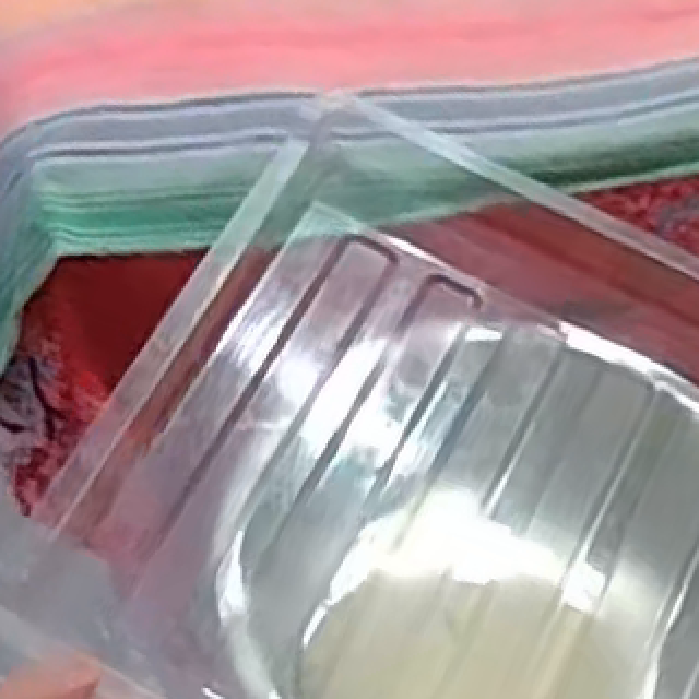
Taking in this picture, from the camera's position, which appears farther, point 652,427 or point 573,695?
point 652,427

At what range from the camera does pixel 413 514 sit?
0.605m

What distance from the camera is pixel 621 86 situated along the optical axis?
2.394ft

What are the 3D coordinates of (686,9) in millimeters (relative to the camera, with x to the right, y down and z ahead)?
(189, -188, 751)

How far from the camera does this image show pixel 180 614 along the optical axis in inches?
22.10

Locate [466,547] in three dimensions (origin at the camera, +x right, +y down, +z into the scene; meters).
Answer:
(0.057, 0.097, 0.598)

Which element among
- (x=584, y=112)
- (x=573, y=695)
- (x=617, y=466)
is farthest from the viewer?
(x=584, y=112)

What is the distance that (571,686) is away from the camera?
56.8 centimetres

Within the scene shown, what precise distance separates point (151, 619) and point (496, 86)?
1.182 ft

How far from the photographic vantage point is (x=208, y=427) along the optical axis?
0.604 metres

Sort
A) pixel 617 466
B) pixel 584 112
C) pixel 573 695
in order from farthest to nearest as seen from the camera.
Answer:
pixel 584 112 > pixel 617 466 > pixel 573 695

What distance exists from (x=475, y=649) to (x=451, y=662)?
0.045ft

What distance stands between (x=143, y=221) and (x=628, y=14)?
1.012ft

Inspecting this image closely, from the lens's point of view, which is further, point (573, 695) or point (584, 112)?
point (584, 112)

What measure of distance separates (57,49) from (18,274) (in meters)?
0.132

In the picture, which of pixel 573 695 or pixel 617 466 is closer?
pixel 573 695

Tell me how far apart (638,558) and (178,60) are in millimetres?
375

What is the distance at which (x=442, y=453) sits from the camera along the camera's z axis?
2.043 ft

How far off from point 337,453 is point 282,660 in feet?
0.359

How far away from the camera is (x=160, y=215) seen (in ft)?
2.139

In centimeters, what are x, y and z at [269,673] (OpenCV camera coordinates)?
(-3.7, 15.2, 55.7)

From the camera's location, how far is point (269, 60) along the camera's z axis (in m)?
0.725

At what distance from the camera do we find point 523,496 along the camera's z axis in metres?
0.615
